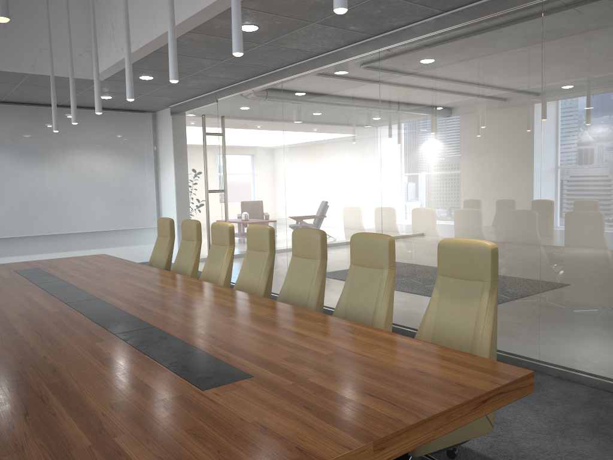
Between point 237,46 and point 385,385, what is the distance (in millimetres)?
2263

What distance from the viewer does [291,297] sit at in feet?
15.5

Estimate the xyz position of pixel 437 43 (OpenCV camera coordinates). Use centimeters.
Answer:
(138, -196, 557)

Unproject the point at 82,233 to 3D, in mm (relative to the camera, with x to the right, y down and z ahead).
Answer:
(-4641, 68, 10990)

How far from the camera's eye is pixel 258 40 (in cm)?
625

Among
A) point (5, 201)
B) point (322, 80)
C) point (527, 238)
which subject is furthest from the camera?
point (5, 201)

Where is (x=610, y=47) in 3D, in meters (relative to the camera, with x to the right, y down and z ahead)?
(2.43, -1.46, 4.24)

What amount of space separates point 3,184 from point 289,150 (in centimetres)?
580

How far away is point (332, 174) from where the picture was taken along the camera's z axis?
23.2 feet

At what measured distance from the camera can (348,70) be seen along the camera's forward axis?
6.67m

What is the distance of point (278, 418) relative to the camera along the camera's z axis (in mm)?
2031

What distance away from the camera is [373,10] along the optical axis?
17.3ft

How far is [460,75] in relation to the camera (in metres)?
5.37

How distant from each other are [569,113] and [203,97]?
6.81 metres

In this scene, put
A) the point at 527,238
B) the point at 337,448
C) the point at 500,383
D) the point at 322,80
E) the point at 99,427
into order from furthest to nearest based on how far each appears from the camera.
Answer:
the point at 322,80 > the point at 527,238 > the point at 500,383 > the point at 99,427 > the point at 337,448

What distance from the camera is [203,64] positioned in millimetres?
7401

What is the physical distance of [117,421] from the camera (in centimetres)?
205

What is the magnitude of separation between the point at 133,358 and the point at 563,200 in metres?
3.76

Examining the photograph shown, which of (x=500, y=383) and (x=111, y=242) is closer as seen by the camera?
(x=500, y=383)

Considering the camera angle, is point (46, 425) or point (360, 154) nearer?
point (46, 425)

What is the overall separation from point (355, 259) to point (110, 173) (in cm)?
833

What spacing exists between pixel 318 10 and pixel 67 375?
4.12 metres

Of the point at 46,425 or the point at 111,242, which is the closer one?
the point at 46,425
